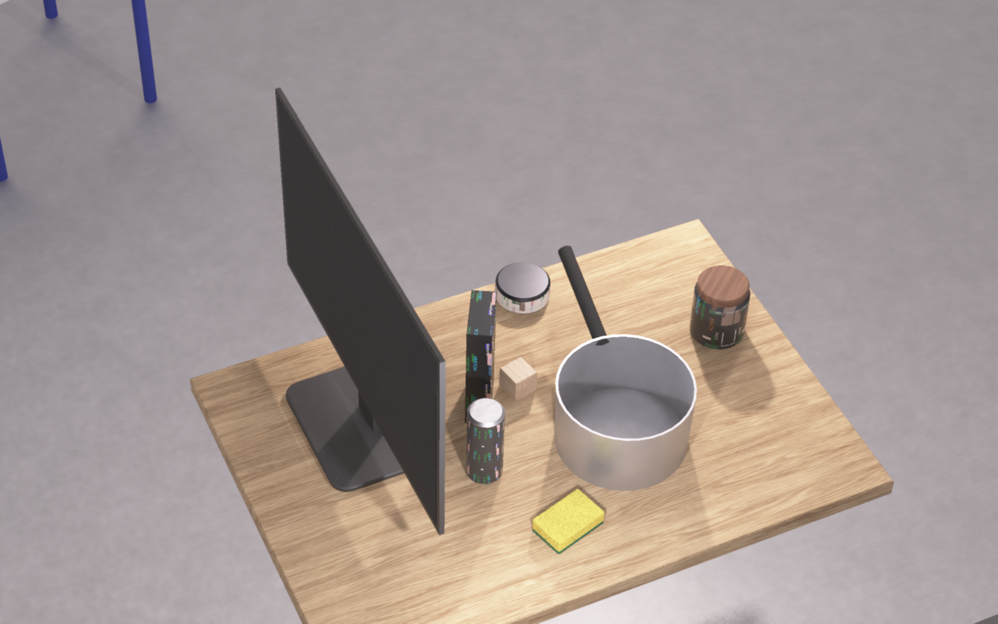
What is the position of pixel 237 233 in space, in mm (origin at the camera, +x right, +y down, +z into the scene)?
(-533, -160, 4328)

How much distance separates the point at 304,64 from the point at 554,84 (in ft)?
1.823

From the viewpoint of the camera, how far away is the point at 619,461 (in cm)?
297.7

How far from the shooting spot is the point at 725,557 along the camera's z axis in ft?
12.443

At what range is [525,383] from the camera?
10.244ft

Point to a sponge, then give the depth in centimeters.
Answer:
[568, 521], 295.3 centimeters

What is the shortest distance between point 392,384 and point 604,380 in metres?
0.411

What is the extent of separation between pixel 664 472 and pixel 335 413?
0.487 metres

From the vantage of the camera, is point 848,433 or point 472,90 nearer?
point 848,433

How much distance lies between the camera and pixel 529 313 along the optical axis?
128.17 inches

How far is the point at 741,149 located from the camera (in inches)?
178.70

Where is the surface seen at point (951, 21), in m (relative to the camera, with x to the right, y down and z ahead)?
(1.035, -0.664, 4.854)

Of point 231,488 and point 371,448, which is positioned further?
point 231,488

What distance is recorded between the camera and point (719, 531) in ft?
9.778

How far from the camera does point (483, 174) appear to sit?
4.467 meters

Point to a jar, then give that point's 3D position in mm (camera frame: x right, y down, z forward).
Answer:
(720,307), at (328, -6, 3152)

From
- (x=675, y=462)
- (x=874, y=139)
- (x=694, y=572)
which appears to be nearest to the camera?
(x=675, y=462)

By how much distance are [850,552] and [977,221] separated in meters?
0.934

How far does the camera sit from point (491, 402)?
2957mm
